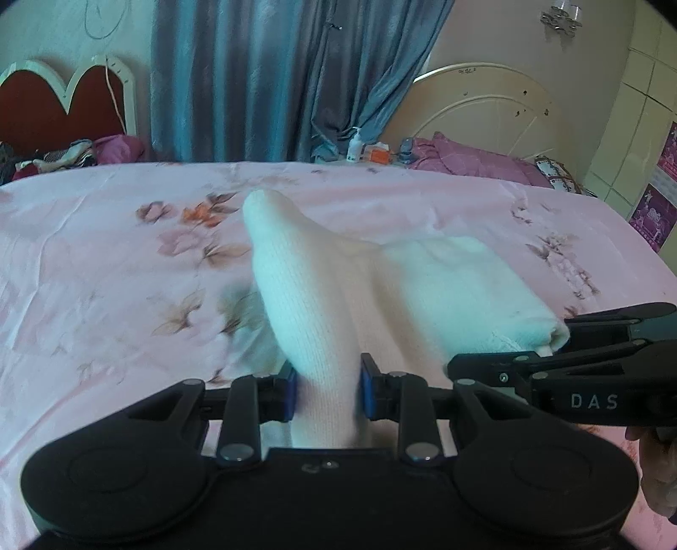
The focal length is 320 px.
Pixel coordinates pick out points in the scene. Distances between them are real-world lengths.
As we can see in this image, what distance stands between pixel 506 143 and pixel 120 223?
2.10 metres

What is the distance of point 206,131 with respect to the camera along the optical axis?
124.7 cm

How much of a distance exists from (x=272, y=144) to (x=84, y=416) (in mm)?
1445

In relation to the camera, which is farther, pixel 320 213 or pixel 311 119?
pixel 311 119

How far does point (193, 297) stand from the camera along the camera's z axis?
0.829 ft

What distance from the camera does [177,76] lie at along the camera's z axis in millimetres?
1022

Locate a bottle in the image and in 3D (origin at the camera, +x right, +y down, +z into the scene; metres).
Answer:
(354, 146), at (0.114, -0.657, 1.373)

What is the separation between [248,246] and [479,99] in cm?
177.4

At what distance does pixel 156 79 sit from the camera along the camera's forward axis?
1.00 metres

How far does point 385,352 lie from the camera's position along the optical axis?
15.9cm

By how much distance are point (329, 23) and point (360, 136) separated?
1.864 feet

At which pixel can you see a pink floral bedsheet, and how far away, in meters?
[105, 262], 0.255 meters

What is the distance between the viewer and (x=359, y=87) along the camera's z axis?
4.210ft

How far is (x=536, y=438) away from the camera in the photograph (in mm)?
57

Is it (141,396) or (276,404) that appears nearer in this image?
(276,404)

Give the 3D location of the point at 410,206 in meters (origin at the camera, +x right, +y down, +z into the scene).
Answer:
(0.114, -0.115, 0.430)

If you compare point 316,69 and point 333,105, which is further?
point 333,105

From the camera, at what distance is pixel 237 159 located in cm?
139.8

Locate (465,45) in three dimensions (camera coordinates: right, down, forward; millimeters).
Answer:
(714, -1271, 1185)

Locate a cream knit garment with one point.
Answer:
(381, 288)
